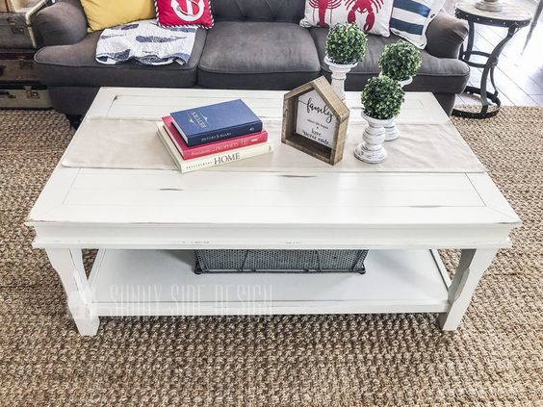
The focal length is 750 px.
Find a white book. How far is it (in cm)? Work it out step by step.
Pixel: (210, 158)
Edges: (168, 151), (272, 150)
Size in the image = √((272 − 168)² + (151 − 150)²) = 104 px
True size ≈ 29.2 cm
Distance from the camera = focal length × true size ÷ size in the image = 750 × 29.2 ÷ 104 = 210.6 cm
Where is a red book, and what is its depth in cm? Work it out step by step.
Pixel: (211, 145)
Edges: (171, 139), (265, 141)
Size in the image = √((265 − 171)² + (141 − 139)²) = 94 px
True size ≈ 25.8 cm
Distance from the camera = focal length × true size ÷ size in the image = 750 × 25.8 ÷ 94 = 205.9 cm
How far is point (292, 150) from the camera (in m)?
2.151
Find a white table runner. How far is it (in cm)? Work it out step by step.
Pixel: (284, 158)
Edges: (70, 146), (475, 155)
Size in the image = √((475 − 70)² + (155 − 146)²) = 405 px
True size ≈ 116.2 cm
Distance from the camera = focal length × true size ÷ size in the image = 750 × 116.2 ÷ 405 = 215.2 cm
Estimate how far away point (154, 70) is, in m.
2.771
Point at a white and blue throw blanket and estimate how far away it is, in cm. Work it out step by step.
Pixel: (145, 43)
Edges: (96, 45), (193, 42)
Size in the image = √((193 − 96)² + (45 − 42)²) = 97 px
True size ≈ 36.4 cm
Distance from the camera = focal length × true size ÷ size in the image = 750 × 36.4 ÷ 97 = 281.4 cm
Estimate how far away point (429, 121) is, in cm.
232.7
